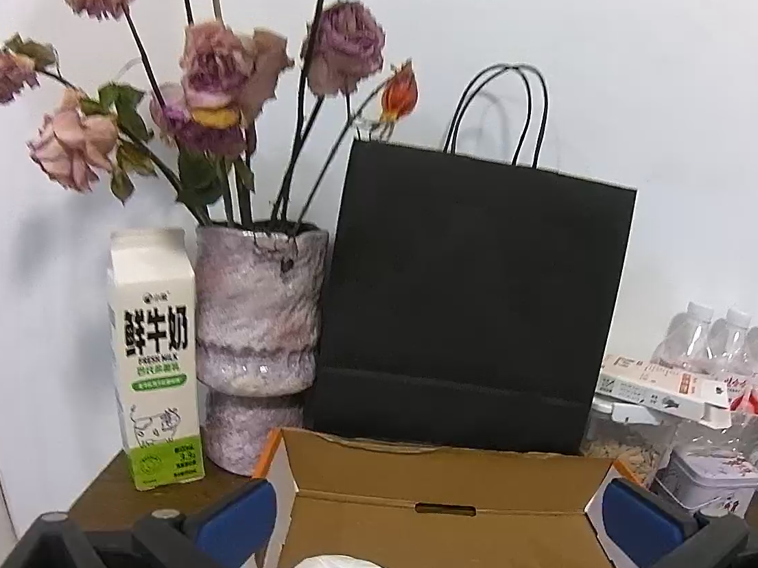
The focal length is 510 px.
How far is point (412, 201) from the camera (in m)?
0.408
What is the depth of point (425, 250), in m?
0.420
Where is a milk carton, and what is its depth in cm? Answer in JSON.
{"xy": [151, 278], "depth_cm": 36.4}
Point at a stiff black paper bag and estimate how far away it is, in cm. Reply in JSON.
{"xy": [470, 287], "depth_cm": 42.9}
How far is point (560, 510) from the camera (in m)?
0.487
